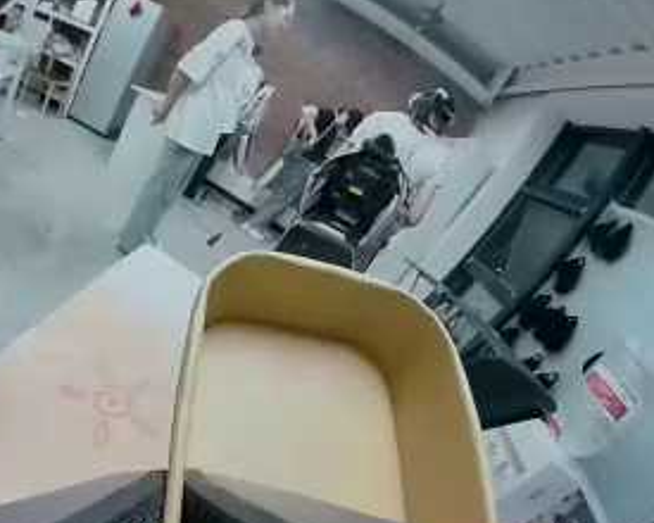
<question>Is the point at (41, 393) or is the point at (481, 62) the farther one from the camera? Answer in a sentence.</question>
<answer>From the camera's viewpoint, the farther of the point at (41, 393) and the point at (481, 62) is the point at (481, 62).</answer>
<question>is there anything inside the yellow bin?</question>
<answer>No, it looks empty.</answer>
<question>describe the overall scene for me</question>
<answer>The wrist view is tilted and shows an indoor room with a pale floor and a brownish far wall. A yellow open-topped container fills the near foreground over a light table surface, with a clear bottle off to the right. In the background there are a few people, some in white tops, plus shelving and a tall grey cabinet or fridge.</answer>
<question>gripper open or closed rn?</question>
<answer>Can't tell for sure, only the dark tips at the bottom edge are visible and the yellow container hides part of them.</answer>
